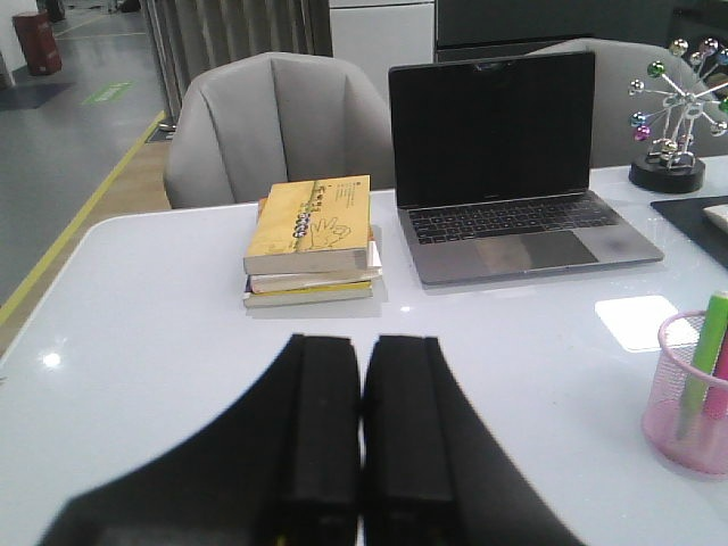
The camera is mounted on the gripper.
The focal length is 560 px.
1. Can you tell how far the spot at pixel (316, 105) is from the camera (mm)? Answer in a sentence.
The spot at pixel (316, 105) lies at roughly 1144 millimeters from the camera.
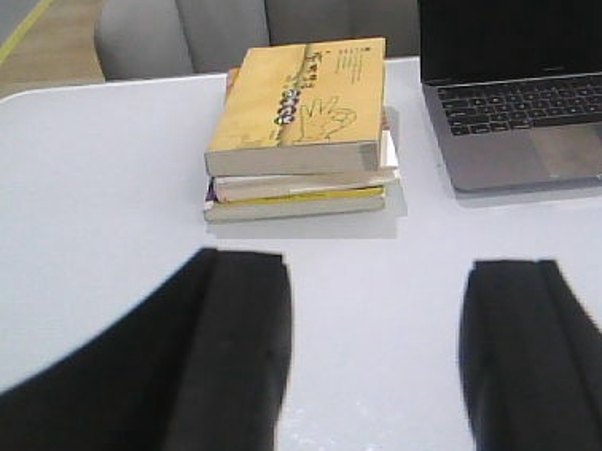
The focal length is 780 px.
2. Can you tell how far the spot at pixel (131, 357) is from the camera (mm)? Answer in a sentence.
The spot at pixel (131, 357) lies at roughly 90 millimeters from the camera.
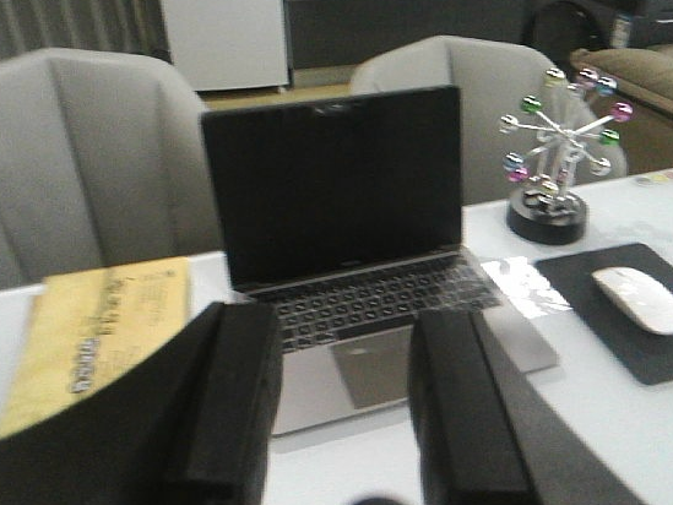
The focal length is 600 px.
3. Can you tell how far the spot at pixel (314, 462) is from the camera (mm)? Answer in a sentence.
The spot at pixel (314, 462) lies at roughly 530 millimeters from the camera.
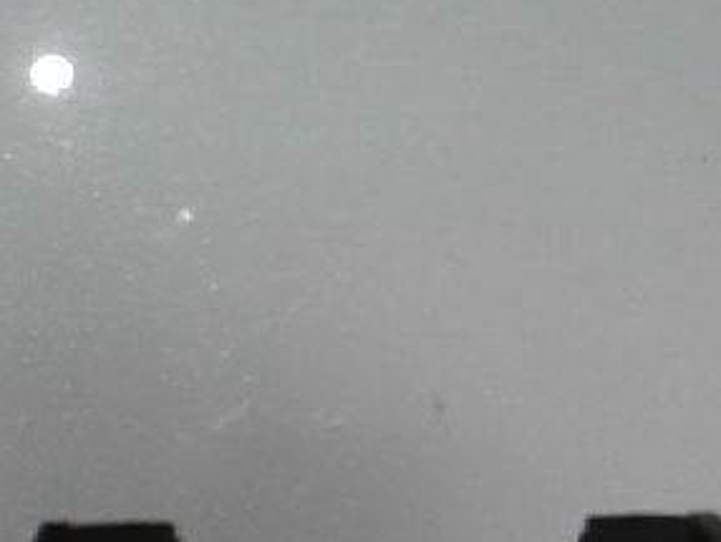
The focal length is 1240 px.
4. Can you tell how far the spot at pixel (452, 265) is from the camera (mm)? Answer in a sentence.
The spot at pixel (452, 265) lies at roughly 335 millimeters from the camera.
